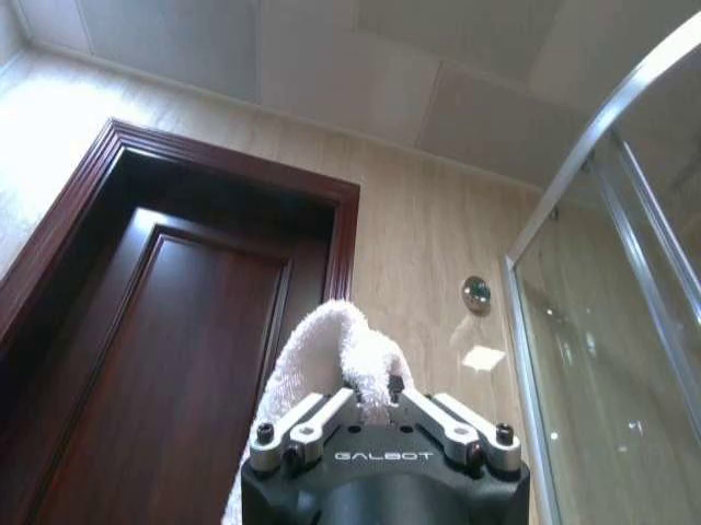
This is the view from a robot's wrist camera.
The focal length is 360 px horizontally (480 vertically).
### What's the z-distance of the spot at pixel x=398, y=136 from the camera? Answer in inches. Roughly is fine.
52 in

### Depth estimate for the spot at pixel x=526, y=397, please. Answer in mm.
963 mm

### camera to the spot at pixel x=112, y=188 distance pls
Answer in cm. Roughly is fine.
104 cm

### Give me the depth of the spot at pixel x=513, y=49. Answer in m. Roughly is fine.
1.10 m

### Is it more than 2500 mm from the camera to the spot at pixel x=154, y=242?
no

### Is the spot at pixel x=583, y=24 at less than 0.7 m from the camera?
no

